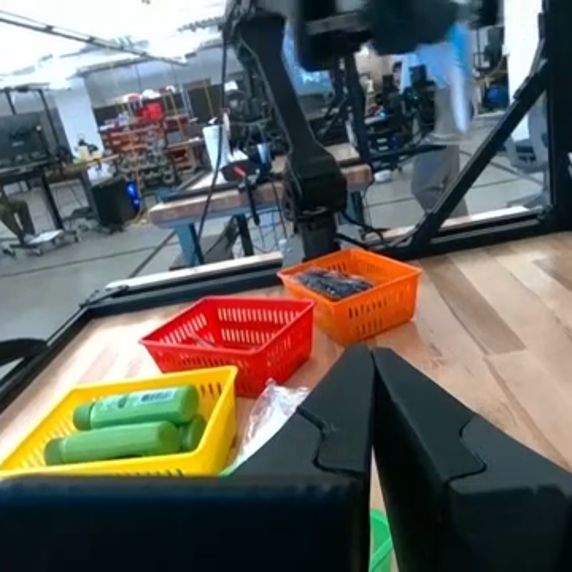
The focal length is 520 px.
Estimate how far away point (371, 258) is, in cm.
62.1
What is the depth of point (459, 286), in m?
0.629
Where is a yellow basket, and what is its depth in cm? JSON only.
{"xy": [200, 461], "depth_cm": 33.6}
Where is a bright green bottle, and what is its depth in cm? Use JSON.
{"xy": [140, 439], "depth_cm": 36.1}
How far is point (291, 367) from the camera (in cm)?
50.3
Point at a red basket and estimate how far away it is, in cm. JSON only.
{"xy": [247, 332], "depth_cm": 57.3}
